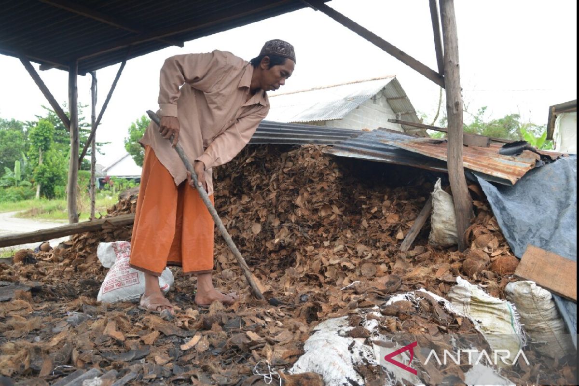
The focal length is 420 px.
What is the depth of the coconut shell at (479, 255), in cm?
301.8
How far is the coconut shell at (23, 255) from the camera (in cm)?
458.6
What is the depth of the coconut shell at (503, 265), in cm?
285.0
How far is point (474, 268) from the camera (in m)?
2.918
